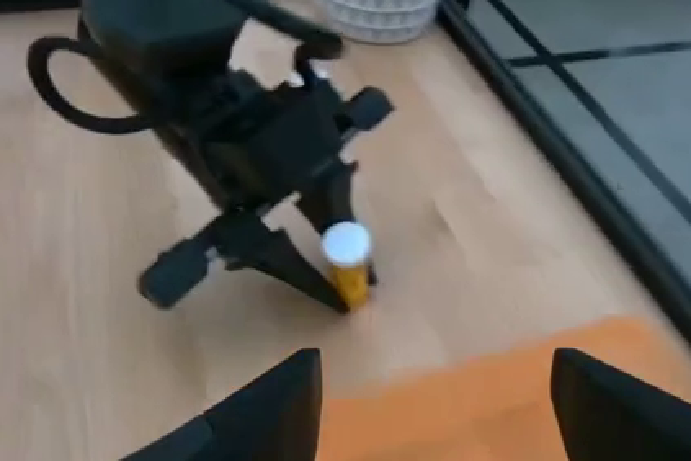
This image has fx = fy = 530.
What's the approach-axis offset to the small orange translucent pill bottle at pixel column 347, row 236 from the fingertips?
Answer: 0.180 meters
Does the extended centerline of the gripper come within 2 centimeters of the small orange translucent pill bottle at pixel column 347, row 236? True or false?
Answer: false
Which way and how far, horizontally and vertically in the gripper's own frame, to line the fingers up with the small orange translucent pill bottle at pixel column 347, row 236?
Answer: left 0.031 meters and down 0.024 meters
